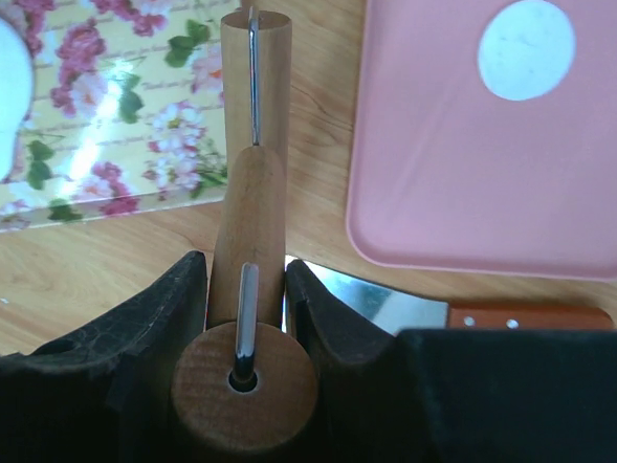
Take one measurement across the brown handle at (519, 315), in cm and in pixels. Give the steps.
True size ≈ 11.3 cm
Endpoints: (448, 315), (609, 316)
Size in pixels = √((609 − 448)² + (316 − 315)²) = 161 px
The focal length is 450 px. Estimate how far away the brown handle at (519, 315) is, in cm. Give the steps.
Depth = focal length × true size / size in pixels = 450 × 11.3 / 161 = 31.6 cm
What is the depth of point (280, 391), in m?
0.08
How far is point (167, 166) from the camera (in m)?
0.33
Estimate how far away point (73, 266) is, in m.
0.35
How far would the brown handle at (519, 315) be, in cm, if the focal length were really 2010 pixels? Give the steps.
Depth = focal length × true size / size in pixels = 2010 × 11.3 / 161 = 141.1 cm
